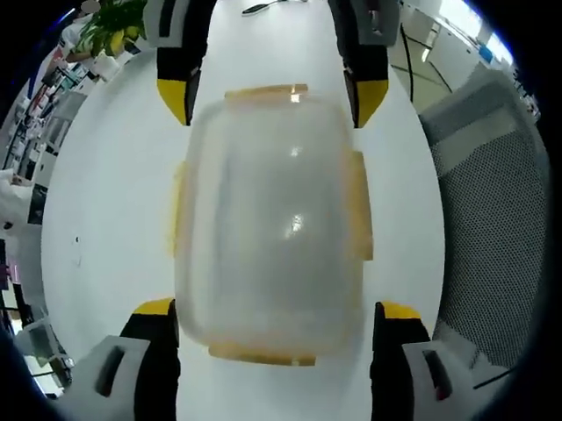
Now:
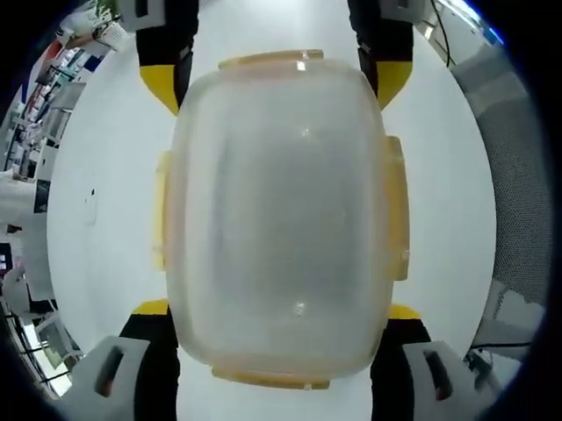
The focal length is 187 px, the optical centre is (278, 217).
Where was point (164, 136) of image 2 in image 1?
[119, 216]
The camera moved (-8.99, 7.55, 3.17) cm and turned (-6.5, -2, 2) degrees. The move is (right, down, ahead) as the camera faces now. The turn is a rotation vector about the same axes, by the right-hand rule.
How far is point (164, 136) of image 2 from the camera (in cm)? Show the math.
Match in image 1: (119, 216)
Lens distortion: too large to triangulate
Estimated depth ~ 16.8 cm
